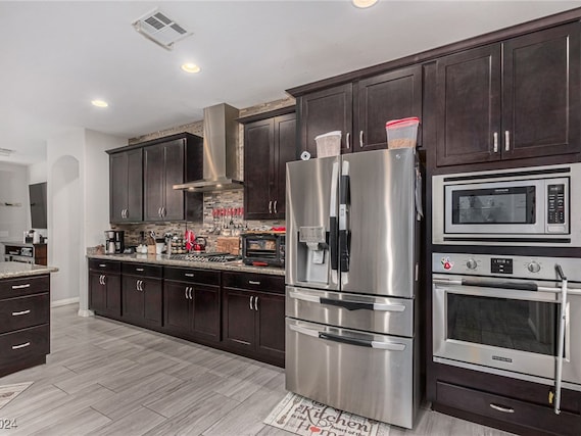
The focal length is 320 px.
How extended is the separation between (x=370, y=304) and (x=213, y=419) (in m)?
1.35

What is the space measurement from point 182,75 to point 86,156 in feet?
8.83

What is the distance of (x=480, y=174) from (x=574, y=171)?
0.47 meters

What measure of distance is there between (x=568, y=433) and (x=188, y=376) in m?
2.74

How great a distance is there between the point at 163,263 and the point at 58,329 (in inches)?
71.4

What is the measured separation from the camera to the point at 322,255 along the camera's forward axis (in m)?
2.35

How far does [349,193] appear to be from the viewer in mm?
2235

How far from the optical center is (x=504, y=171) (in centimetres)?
207

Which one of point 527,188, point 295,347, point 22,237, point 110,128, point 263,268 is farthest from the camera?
point 22,237

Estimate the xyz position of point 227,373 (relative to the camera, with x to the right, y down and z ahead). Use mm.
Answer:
(-586, 1430, 2901)

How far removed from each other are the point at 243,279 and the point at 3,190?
7.03 metres

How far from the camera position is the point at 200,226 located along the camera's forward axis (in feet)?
14.7

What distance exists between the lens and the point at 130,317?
4.15m

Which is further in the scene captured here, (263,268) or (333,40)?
(263,268)

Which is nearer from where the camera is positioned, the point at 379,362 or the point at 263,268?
the point at 379,362

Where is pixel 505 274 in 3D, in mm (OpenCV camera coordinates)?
(1371, 358, 2035)

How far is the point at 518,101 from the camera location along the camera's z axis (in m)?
2.05

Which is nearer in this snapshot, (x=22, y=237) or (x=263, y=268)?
(x=263, y=268)

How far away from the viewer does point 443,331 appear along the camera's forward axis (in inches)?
87.2

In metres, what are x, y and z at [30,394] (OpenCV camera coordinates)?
(-2.07, 1.41, 2.48)

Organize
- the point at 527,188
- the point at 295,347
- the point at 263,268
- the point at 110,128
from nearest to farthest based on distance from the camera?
the point at 527,188 → the point at 295,347 → the point at 263,268 → the point at 110,128

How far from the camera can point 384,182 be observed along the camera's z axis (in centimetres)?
212

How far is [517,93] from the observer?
2.05 m
